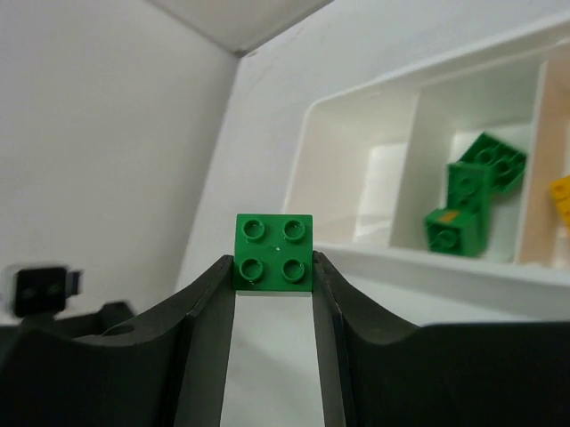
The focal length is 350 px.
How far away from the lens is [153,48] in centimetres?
73.9

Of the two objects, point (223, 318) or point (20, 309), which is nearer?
point (223, 318)

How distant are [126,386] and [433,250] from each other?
0.823ft

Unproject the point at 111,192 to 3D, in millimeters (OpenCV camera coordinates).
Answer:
(-352, -47, 704)

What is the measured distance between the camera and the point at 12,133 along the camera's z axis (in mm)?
604

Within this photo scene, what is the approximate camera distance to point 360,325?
75 millimetres

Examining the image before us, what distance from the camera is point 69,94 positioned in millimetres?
653

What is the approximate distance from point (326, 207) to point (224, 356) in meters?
0.256

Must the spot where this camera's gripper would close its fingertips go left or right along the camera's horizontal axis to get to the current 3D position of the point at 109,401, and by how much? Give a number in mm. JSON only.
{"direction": "left", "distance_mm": 20}

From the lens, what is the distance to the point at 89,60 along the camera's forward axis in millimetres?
669

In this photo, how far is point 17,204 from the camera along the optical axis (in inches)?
24.13

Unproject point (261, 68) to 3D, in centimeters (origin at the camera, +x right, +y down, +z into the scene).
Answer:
(-4.9, -28.9, 68.5)

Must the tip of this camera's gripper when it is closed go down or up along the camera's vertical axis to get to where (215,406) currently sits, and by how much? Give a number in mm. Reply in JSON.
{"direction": "down", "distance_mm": 37}

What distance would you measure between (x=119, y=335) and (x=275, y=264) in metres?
0.077

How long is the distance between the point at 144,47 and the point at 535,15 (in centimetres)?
69.3

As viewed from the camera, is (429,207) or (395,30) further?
(395,30)

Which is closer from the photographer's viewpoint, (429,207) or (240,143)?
(429,207)

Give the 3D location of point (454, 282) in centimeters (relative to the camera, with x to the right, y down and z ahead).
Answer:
(13.6, 5.4, 28.4)

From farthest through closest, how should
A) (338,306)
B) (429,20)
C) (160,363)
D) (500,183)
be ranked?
(429,20) > (500,183) > (338,306) > (160,363)

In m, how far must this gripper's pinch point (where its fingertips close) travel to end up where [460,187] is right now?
0.180

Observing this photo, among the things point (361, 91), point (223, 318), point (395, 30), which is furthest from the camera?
point (395, 30)

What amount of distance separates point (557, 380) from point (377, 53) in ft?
1.516

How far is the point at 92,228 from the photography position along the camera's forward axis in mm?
687

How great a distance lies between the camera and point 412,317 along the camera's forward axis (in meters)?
0.304

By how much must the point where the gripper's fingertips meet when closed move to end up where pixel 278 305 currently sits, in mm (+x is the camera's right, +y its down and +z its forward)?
(-6, 96, 303)

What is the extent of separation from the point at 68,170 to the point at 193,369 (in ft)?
2.322

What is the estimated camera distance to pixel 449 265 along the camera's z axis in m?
0.195
